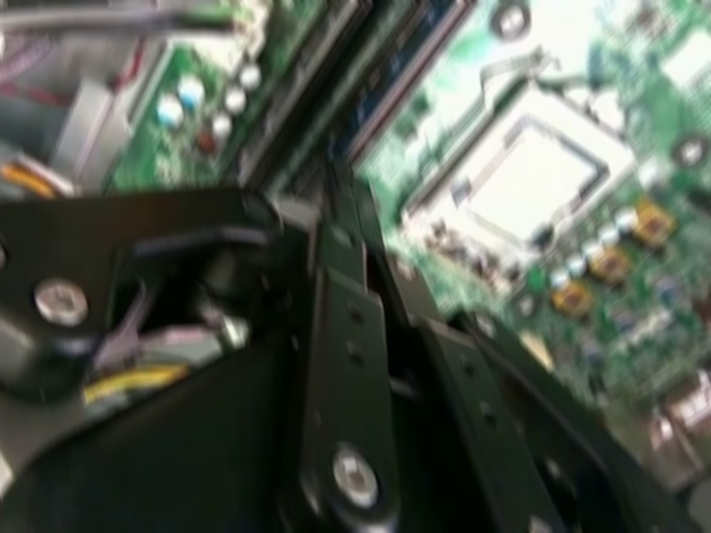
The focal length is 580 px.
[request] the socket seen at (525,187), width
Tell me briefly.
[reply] 2.6 inches wide.
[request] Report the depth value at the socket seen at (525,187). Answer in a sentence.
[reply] It's 7.4 inches away.
